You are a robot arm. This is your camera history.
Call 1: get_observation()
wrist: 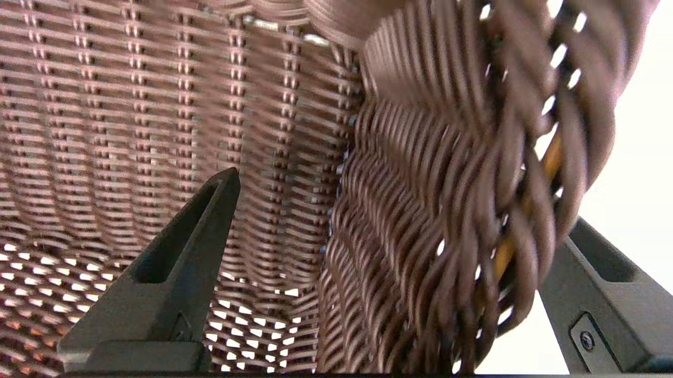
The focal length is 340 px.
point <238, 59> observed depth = 15.6 centimeters
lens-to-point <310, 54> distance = 15.2 centimeters
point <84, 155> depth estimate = 17.7 centimeters
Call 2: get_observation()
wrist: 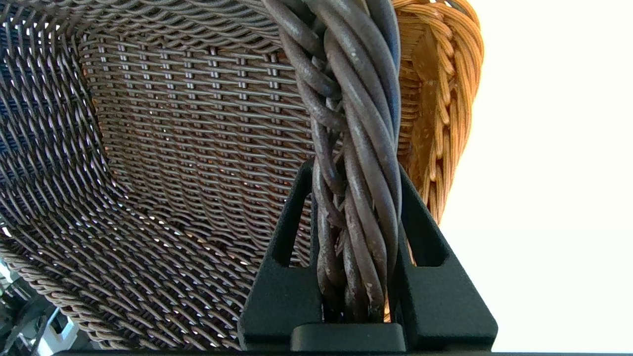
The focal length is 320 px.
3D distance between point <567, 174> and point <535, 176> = 2.1 centimeters
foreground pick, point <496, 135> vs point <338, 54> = point <338, 54>
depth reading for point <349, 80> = 8.0 centimeters
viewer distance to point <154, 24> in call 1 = 15.2 centimeters
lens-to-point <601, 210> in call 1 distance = 20.0 centimeters
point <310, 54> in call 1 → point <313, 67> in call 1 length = 0.6 centimeters
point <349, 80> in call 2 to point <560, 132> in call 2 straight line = 23.4 centimeters
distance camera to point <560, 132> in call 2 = 23.7 centimeters
